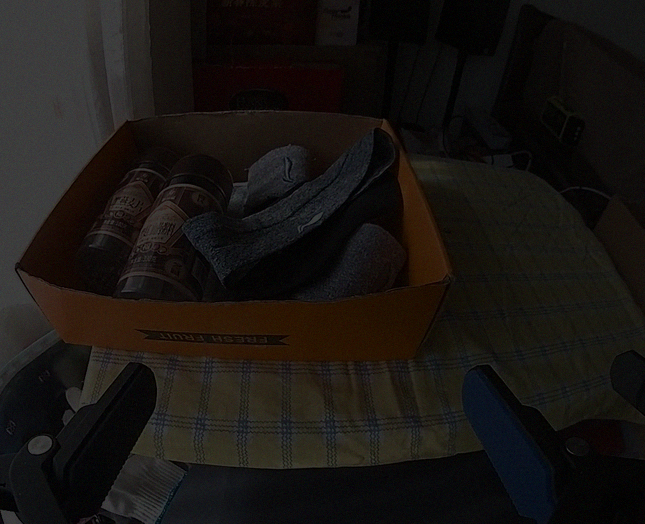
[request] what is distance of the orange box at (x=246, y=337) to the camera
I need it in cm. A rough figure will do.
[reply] 22 cm.
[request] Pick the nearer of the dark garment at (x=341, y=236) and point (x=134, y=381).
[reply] Point (x=134, y=381).
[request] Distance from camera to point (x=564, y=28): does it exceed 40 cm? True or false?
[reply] True.
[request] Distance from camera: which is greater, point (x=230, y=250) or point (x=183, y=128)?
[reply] Point (x=183, y=128).
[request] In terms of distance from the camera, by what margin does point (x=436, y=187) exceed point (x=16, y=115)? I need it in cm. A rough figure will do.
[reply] 19 cm.
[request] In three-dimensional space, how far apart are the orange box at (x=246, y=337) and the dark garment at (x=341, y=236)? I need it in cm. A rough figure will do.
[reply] 10 cm.
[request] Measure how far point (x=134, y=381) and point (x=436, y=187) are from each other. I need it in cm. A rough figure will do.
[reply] 45 cm.
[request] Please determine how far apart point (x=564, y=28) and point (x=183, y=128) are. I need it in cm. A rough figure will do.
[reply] 113 cm.
